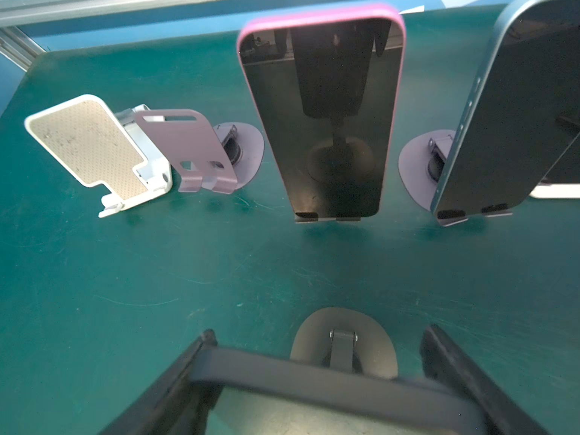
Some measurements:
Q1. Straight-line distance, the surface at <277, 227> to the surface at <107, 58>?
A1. roughly 38 centimetres

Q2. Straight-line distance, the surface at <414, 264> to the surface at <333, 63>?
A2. roughly 17 centimetres

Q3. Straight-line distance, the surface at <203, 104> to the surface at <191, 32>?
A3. roughly 14 centimetres

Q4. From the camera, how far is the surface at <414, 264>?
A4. 21 centimetres or so.

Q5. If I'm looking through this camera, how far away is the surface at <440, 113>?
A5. I'd say 25 centimetres.

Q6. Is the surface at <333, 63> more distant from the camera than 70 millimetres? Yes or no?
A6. Yes.

